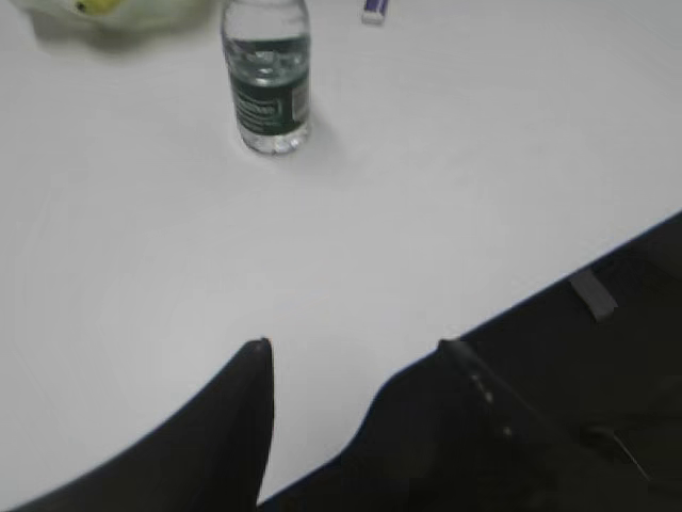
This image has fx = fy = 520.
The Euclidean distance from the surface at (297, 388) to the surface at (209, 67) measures 28.6 cm.
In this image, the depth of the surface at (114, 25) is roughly 46.4 cm.
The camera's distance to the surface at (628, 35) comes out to 49.9 cm.
